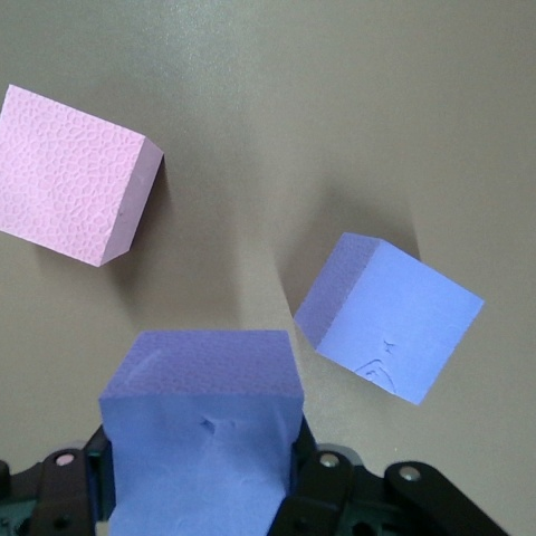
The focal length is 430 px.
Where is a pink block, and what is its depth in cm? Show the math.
Location: (66, 173)
Endpoints: (40, 244), (89, 114)
Apparent size = sqrt((89 - 40)^2 + (244 - 114)^2) = 139 px
Real size ≈ 6.0 cm
Distance = focal length * real size / apparent size = 430 * 6.0 / 139 = 18.6 cm
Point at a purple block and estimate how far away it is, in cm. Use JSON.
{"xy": [201, 436], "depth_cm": 12.5}
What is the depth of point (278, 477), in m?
0.127
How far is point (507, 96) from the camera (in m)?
0.248
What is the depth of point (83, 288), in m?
0.255
